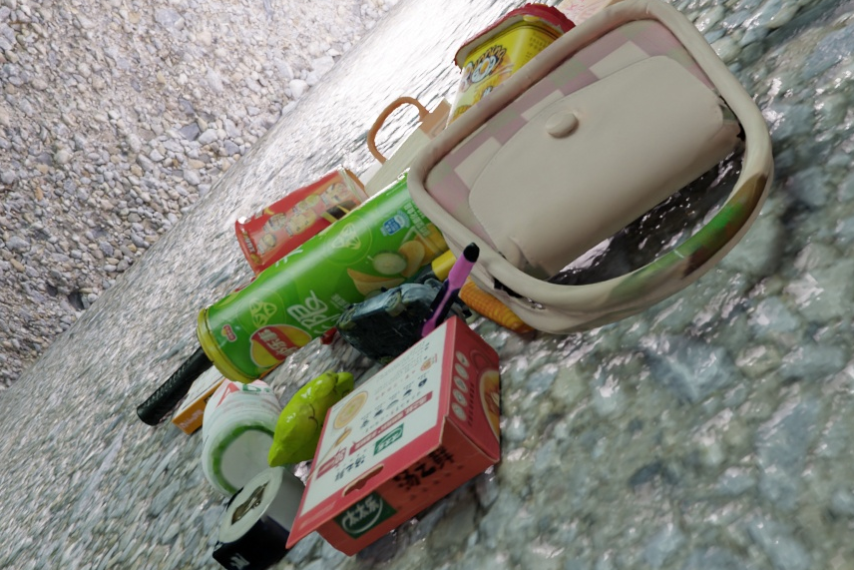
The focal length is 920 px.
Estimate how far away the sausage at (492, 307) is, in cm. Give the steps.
Edge pixels: (464, 284), (532, 333)
Real size across the view ≈ 5.6 cm
Size in pixels = sqrt((532 - 464)^2 + (333 - 284)^2) = 84 px
Distance = focal length * real size / size in pixels = 920 * 5.6 / 84 = 61.3 cm
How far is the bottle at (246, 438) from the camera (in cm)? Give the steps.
Edge pixels: (255, 381), (230, 497)
Real size across the view ≈ 9.6 cm
Size in pixels = sqrt((255 - 230)^2 + (497 - 381)^2) = 119 px
Distance = focal length * real size / size in pixels = 920 * 9.6 / 119 = 74.2 cm
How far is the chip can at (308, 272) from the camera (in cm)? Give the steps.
Edge pixels: (208, 358), (427, 218)
Real size across the view ≈ 20.1 cm
Size in pixels = sqrt((427 - 208)^2 + (358 - 218)^2) = 260 px
Distance = focal length * real size / size in pixels = 920 * 20.1 / 260 = 71.1 cm
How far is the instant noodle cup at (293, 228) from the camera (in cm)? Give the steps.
Edge pixels: (242, 252), (355, 174)
Real size across the view ≈ 12.3 cm
Size in pixels = sqrt((355 - 242)^2 + (252 - 174)^2) = 137 px
Distance = focal length * real size / size in pixels = 920 * 12.3 / 137 = 82.6 cm
